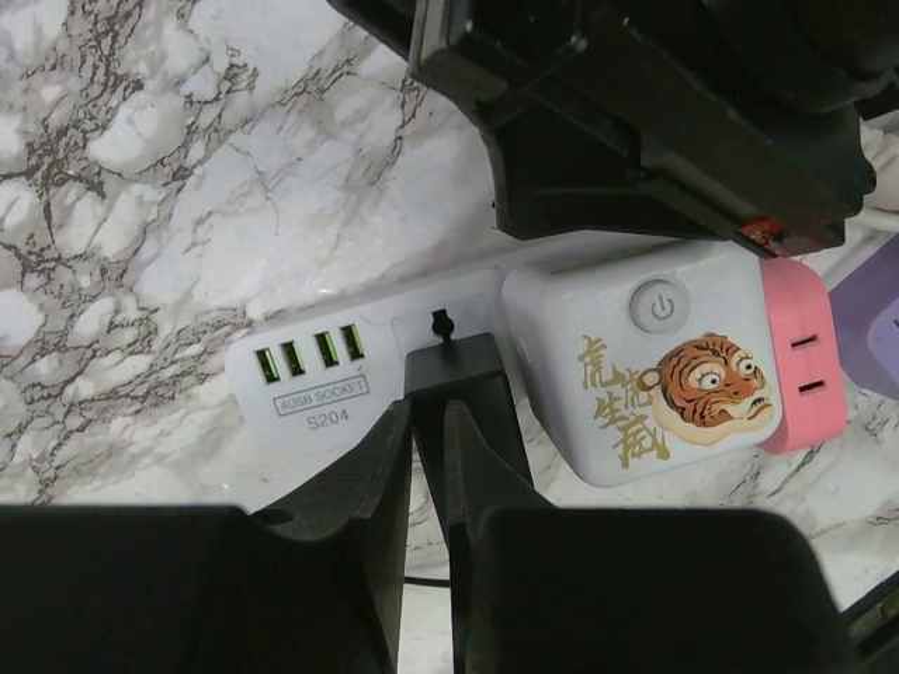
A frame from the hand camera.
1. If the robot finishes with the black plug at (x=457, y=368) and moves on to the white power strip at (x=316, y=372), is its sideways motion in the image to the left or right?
left
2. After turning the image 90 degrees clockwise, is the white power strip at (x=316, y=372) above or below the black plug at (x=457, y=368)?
above
